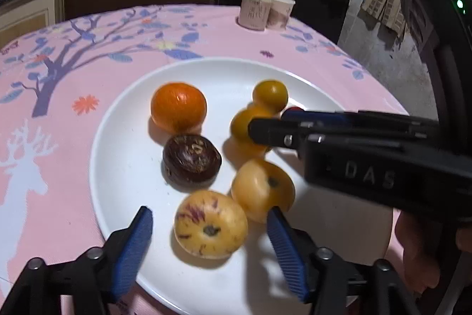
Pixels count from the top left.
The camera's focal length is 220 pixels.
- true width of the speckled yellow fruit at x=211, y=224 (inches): 1.6
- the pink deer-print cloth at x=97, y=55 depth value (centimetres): 28.2
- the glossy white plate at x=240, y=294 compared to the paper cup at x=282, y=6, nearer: glossy white plate
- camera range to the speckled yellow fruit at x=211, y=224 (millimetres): 108
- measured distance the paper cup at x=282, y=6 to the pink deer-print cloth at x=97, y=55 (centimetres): 40.7
